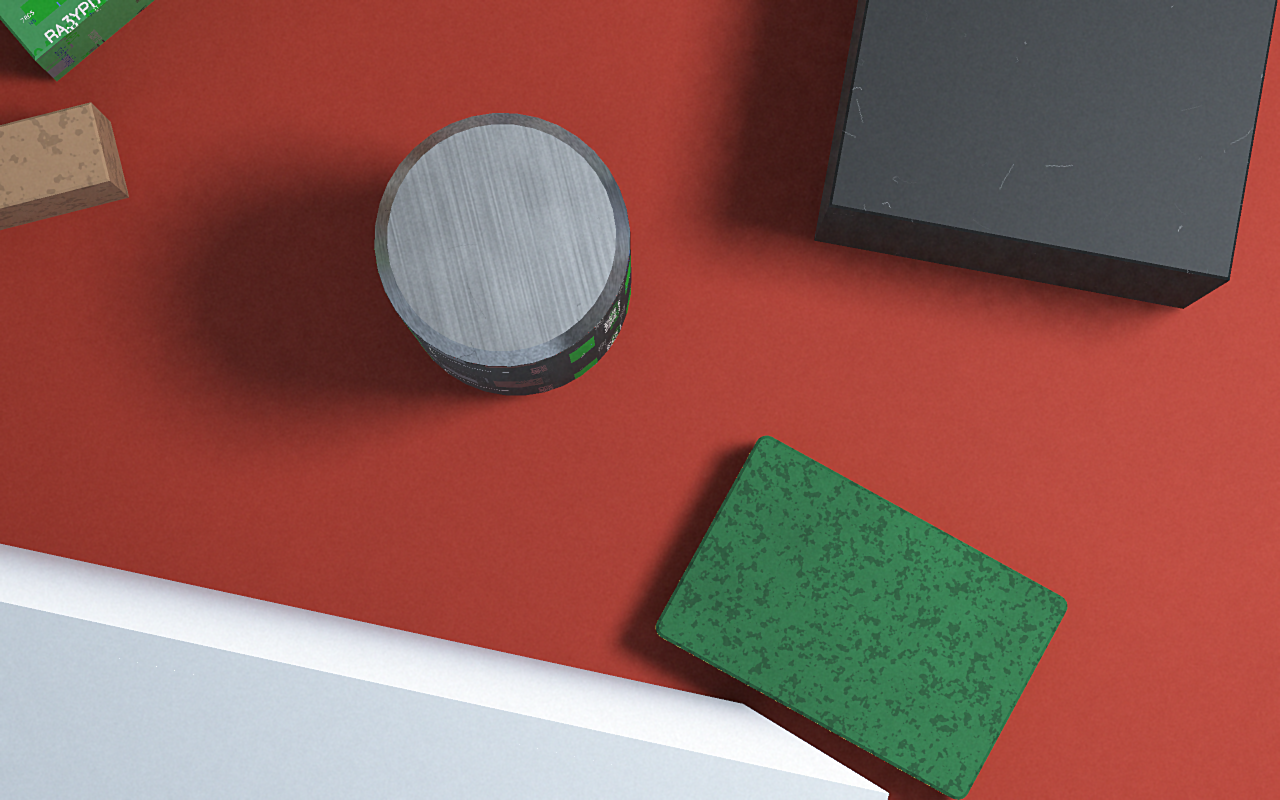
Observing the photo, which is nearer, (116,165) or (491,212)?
(491,212)

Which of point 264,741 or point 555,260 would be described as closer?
point 264,741

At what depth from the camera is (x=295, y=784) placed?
0.39 meters

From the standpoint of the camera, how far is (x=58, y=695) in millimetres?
393

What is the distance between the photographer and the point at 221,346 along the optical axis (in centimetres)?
96.4

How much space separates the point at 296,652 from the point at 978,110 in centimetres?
48.2

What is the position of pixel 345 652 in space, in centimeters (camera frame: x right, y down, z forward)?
(-5.1, 4.4, 51.7)

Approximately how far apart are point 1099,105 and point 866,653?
0.607 ft

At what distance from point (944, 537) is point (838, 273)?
0.10 metres

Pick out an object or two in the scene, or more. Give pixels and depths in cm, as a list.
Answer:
- can [506,252]: 85.6 cm

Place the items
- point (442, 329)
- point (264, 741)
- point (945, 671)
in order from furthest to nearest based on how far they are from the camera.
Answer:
point (945, 671)
point (442, 329)
point (264, 741)

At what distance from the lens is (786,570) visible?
93.4cm

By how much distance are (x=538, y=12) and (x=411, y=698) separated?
60.4 cm

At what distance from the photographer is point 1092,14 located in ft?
2.94

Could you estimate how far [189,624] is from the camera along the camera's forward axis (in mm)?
480

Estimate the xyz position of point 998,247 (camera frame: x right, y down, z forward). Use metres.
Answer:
(0.109, -0.047, 0.908)

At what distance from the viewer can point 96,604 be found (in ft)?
1.57

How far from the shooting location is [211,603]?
0.71 m
